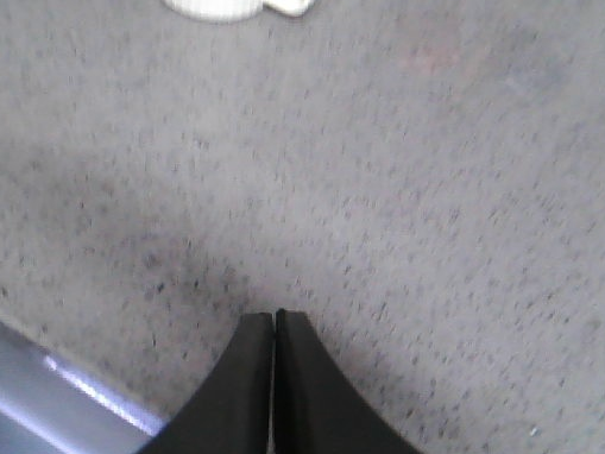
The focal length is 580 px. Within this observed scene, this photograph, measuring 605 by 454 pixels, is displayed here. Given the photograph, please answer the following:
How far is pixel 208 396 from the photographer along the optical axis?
82mm

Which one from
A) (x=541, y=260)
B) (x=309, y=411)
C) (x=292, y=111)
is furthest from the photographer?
(x=292, y=111)

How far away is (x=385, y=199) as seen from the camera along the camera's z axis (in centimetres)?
28.5

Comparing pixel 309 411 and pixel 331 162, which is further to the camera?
pixel 331 162

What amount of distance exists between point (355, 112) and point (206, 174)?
0.093 metres

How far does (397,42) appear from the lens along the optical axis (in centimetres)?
35.2

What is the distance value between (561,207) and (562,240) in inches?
0.85

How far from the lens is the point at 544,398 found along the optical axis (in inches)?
9.60

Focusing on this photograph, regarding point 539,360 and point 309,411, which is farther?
point 539,360

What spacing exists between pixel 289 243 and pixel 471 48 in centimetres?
18.9

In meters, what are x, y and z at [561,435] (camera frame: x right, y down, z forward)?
(0.100, 0.081, 0.237)

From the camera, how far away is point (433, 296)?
25.9 cm

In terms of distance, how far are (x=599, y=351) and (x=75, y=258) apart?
22.6 centimetres

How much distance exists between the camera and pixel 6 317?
0.717ft

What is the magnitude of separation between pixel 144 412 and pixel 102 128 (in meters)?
0.135

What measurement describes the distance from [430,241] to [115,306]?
0.469 feet

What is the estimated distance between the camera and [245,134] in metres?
0.290

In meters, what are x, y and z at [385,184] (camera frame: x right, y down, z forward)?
(0.041, -0.021, 0.290)

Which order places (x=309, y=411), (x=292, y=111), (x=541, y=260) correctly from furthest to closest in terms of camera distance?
(x=292, y=111), (x=541, y=260), (x=309, y=411)

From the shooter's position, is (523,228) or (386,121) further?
(386,121)

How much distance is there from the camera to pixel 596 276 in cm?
28.7

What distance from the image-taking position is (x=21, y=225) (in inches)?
9.43

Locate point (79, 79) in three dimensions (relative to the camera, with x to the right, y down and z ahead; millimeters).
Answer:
(-112, -74, 288)
